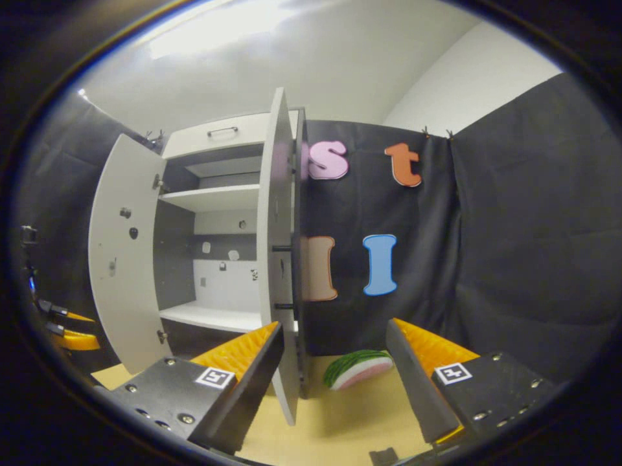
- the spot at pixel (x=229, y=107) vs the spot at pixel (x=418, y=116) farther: the spot at pixel (x=229, y=107)
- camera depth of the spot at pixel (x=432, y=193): 0.919 m
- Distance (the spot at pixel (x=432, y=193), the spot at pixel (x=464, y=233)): 0.291 m
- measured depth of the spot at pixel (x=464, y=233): 0.842 m
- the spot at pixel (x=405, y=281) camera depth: 0.851 m
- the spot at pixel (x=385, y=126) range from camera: 1.000 m
